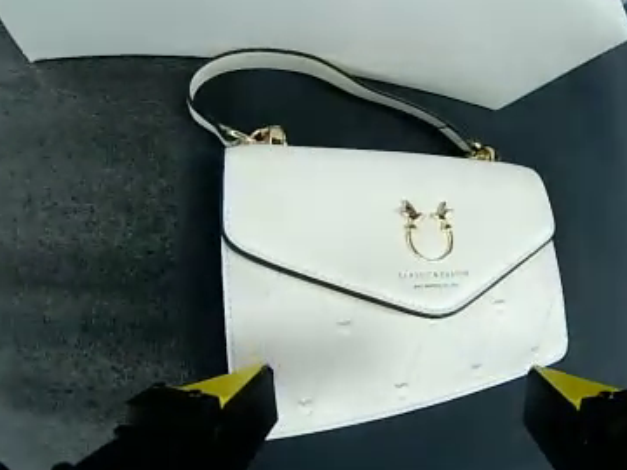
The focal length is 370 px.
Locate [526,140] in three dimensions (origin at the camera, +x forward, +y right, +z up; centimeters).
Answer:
(28.5, 18.8, 8.9)

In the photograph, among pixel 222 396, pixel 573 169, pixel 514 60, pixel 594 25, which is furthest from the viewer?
pixel 573 169

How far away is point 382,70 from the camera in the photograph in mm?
230

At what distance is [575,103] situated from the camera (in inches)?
12.38

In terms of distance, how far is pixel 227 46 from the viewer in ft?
0.67

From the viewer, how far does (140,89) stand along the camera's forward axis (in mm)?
215

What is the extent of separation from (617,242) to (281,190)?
0.37m

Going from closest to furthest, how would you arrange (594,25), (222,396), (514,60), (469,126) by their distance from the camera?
1. (222,396)
2. (594,25)
3. (514,60)
4. (469,126)

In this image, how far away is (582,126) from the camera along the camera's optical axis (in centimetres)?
31.2

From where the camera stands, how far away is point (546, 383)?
8.1 centimetres

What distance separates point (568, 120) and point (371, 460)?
1.218 feet

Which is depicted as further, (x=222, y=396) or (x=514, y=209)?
(x=514, y=209)

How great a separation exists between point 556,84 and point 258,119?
315 mm

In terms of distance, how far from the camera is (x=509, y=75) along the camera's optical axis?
0.22 metres

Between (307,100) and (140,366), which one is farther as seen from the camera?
(307,100)

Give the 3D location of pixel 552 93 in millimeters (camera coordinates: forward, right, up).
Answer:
(306, 242, 155)

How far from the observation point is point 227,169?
16.3cm

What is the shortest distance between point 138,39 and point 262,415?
0.22 metres

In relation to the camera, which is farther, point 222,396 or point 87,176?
point 87,176

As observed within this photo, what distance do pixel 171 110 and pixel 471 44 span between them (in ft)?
0.63

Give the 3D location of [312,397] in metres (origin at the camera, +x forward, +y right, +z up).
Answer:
(0.151, -0.003, -0.070)

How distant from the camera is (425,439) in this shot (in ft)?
0.74

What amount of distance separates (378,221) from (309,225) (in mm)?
33
